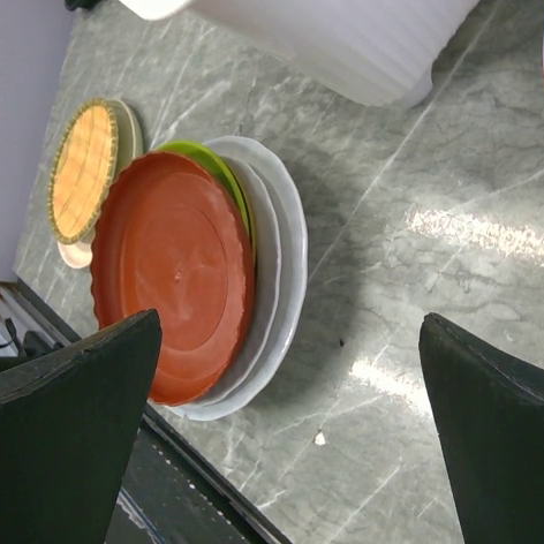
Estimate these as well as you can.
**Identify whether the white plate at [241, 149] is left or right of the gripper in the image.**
left

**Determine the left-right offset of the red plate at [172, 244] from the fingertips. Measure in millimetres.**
left 91 mm

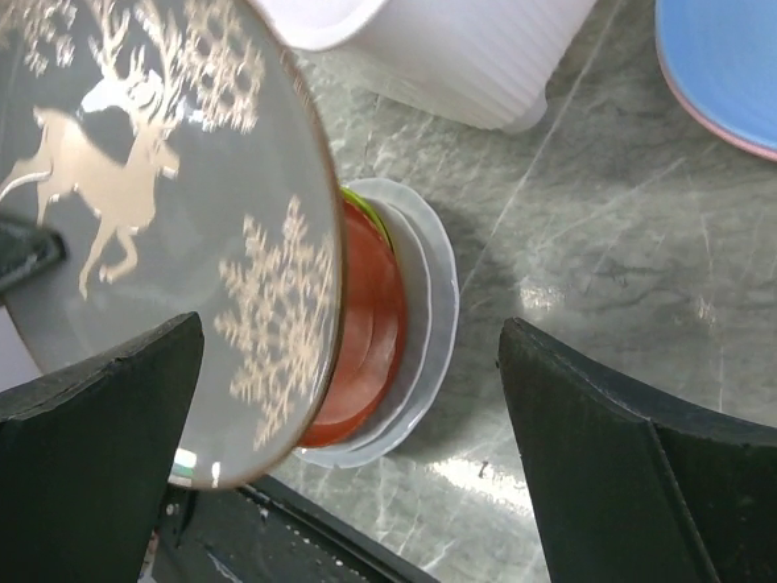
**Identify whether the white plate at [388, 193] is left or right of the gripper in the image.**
right

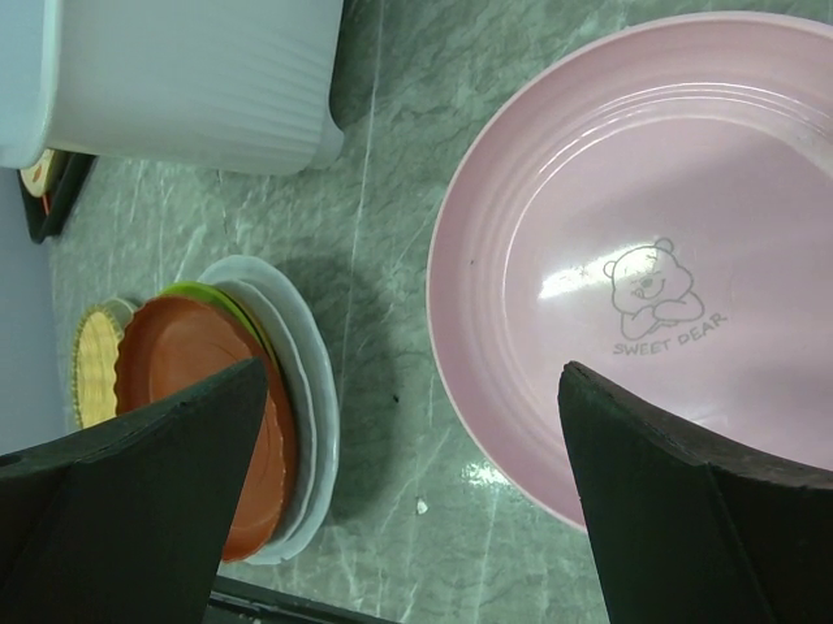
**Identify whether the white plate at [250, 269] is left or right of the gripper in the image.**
left

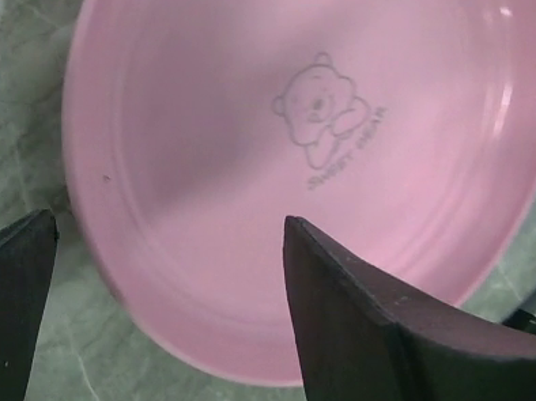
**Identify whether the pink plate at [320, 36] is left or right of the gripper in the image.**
right

